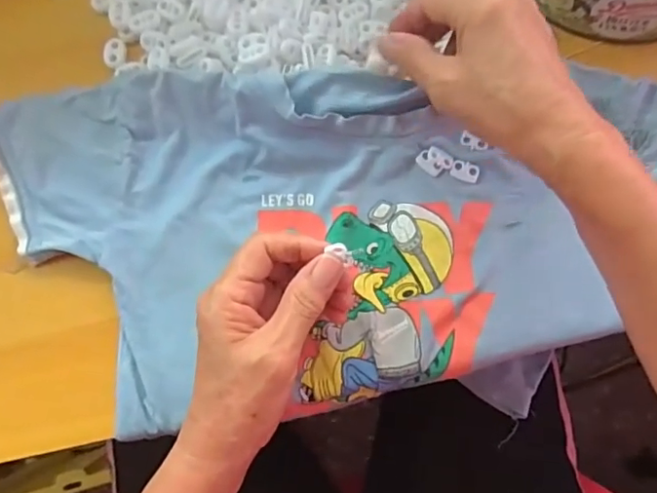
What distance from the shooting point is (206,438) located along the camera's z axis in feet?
0.96

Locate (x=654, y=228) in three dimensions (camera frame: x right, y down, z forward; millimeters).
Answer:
(155, -9, 266)

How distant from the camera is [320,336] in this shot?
1.166ft

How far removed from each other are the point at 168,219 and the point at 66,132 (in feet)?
0.30

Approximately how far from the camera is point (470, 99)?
0.972 feet

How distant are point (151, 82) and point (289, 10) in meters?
0.11

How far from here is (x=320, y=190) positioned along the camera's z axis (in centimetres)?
37.9

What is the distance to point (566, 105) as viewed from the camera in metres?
0.28

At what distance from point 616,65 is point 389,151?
0.706 ft

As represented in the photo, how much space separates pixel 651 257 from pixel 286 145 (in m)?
0.22

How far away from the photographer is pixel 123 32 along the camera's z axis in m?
0.40

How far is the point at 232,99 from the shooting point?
36.8 centimetres

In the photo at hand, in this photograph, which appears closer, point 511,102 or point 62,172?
point 511,102

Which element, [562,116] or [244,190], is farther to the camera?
[244,190]

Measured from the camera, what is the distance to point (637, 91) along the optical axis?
382 millimetres

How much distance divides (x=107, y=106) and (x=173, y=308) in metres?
0.15

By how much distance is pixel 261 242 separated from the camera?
0.991 feet

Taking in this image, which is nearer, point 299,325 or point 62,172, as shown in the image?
point 299,325

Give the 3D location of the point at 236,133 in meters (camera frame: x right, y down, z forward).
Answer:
(-0.062, -0.076, 0.379)

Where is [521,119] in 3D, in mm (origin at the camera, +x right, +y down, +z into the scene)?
(98, -65, 285)

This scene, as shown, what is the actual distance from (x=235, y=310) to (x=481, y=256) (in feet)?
0.55
